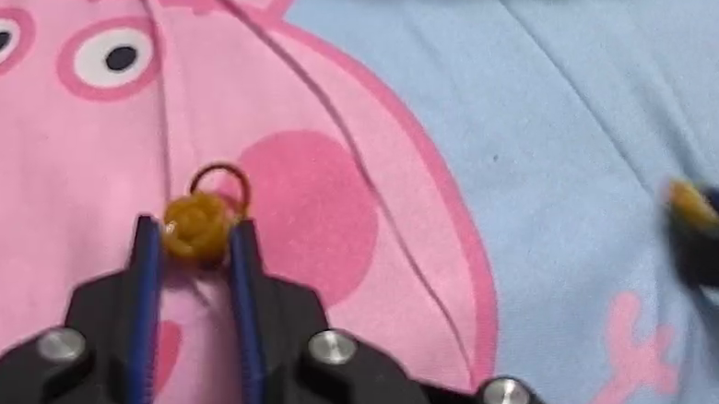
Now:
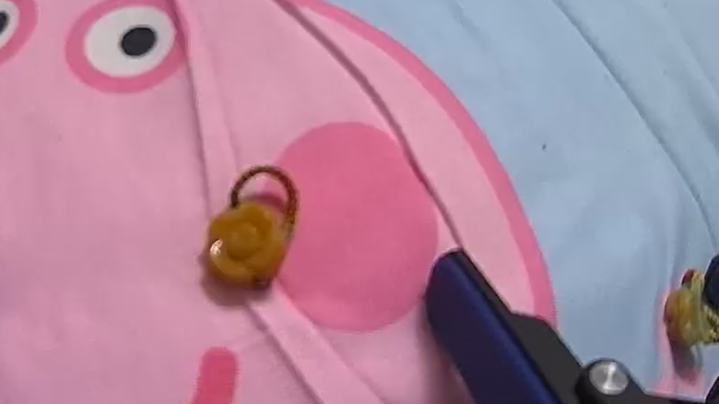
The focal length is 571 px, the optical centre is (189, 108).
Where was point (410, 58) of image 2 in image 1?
[368, 76]
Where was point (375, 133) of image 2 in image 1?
[327, 140]
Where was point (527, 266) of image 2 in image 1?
[469, 263]
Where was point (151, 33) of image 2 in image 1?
[133, 51]
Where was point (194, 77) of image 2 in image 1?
[165, 88]
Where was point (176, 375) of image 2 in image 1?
hidden
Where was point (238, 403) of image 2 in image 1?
[179, 369]
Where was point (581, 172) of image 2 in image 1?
[533, 180]
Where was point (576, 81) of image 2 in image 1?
[536, 98]
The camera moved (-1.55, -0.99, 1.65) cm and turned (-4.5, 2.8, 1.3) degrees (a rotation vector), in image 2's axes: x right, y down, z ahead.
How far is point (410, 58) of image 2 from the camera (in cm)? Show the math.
In image 1: (368, 76)
Lens distortion: too large to triangulate
Depth by eye ≈ 14.5 cm
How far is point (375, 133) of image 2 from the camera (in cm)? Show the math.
In image 1: (327, 140)
Lens distortion: too large to triangulate
Depth by eye ≈ 13.2 cm
